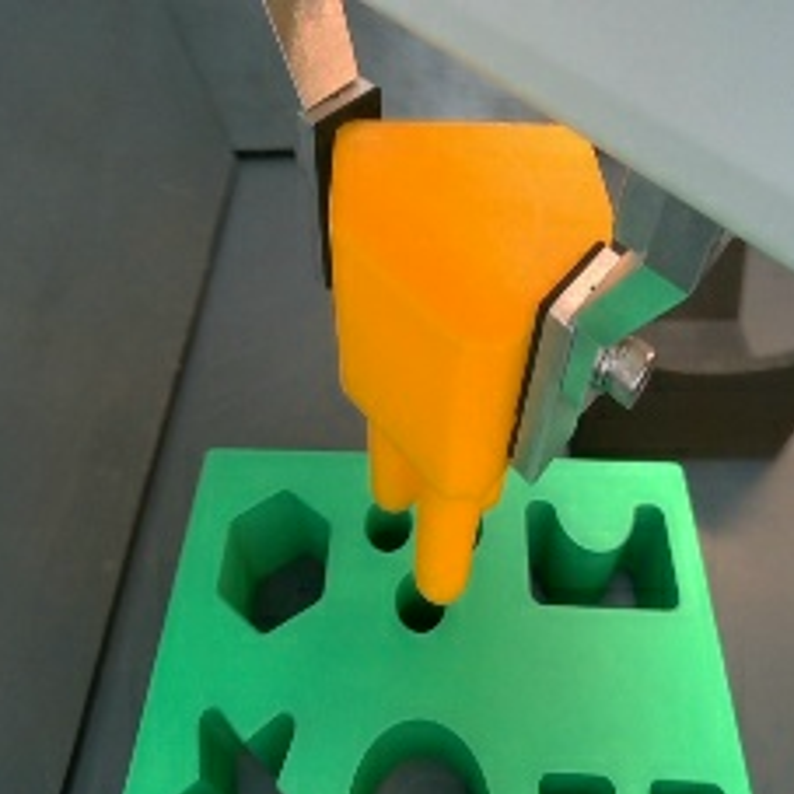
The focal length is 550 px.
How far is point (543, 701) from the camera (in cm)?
21.0
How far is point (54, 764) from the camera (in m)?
0.246
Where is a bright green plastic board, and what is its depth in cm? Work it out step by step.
Position in the image: (543, 694)
Opposite edges: (155, 673), (722, 673)
Size in the image = 722 − 155 = 567 px
Real size ≈ 22.6 cm
Distance from the camera = focal length × real size ÷ size in the image = 550 × 22.6 ÷ 567 = 21.9 cm
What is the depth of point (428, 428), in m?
0.133
